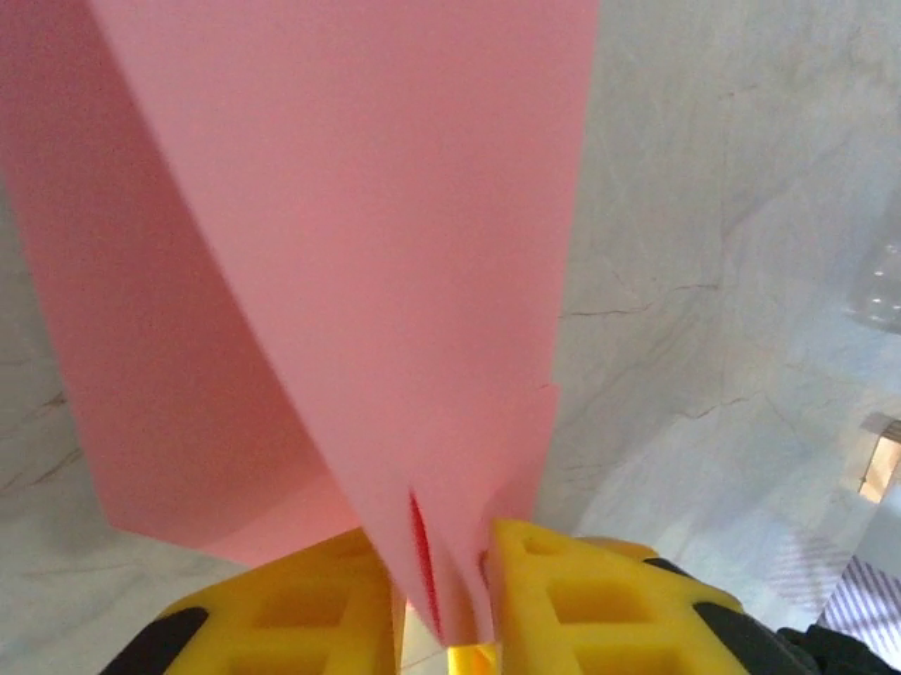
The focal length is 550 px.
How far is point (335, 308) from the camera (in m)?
0.098
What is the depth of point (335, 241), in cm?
9.3
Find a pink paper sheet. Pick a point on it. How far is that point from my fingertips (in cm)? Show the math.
Where the fingertips would meet: pixel (447, 548), depth ≈ 9.3 cm
Pink paper sheet: pixel (368, 161), depth ≈ 9.1 cm
Forward = object depth - fingertip depth = 9.1 - 9.3 = -0.2 cm
Right of the fingertips ≈ -1.3 cm
Down from the fingertips ≈ -6.5 cm
Straight-line distance = sqrt(forward^2 + right^2 + down^2) = sqrt((-0.2)^2 + (-1.3)^2 + (-6.5)^2) = 6.6 cm
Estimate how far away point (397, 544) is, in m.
0.082
